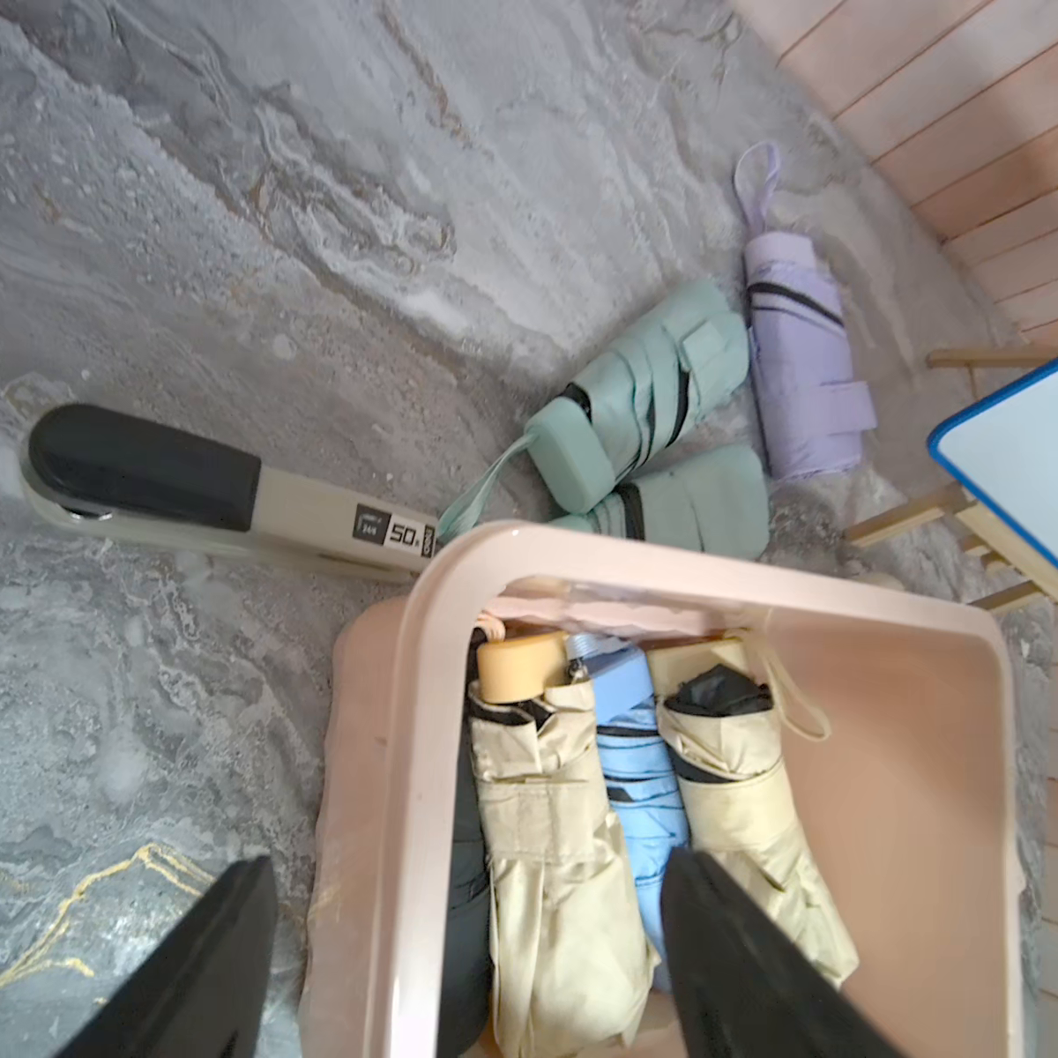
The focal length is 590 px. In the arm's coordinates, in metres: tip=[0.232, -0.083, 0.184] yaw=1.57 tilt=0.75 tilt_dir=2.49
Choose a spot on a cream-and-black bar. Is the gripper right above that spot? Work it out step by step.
Cream-and-black bar: at (129, 479)
Spot straight below the gripper: (396, 818)
Error right in the image ≈ -0.052 m
Error up in the image ≈ 0.076 m
Image right, in the arm's axes = (cos(yaw), sin(yaw)) = (cos(1.57), sin(1.57)) = (0.001, 1.000)
Image up, in the arm's axes = (-sin(yaw), cos(yaw)) = (-1.000, 0.001)
Move = error right * image right + error up * image up = -0.052 * (0.001, 1.000) + 0.076 * (-1.000, 0.001) = (-0.076, -0.052) m
Target = tip + move = (0.232, -0.083) + (-0.076, -0.052) = (0.156, -0.135) m
Length of the move = sqrt((-0.076)^2 + (-0.052)^2) = 0.092 m
Lined up (within 0.02 m)? 0.092 >= 0.02, so no
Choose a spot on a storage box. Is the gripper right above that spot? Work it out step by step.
Storage box: at (905, 791)
Spot straight below the gripper: (396, 818)
Error right in the image ≈ 0.276 m
Error up in the image ≈ -0.042 m, ignoring height (the point only appears above the landing spot because of the viewpoint)
Image right, in the arm's axes = (cos(yaw), sin(yaw)) = (cos(1.57), sin(1.57)) = (0.001, 1.000)
Image up, in the arm's axes = (-sin(yaw), cos(yaw)) = (-1.000, 0.001)
Move = error right * image right + error up * image up = 0.276 * (0.001, 1.000) + (-0.042) * (-1.000, 0.001) = (0.042, 0.276) m
Target = tip + move = (0.232, -0.083) + (0.042, 0.276) = (0.274, 0.193) m
Length of the move = sqrt(0.042^2 + 0.276^2) = 0.279 m
Lined up (within 0.02 m)? 0.279 >= 0.02, so no
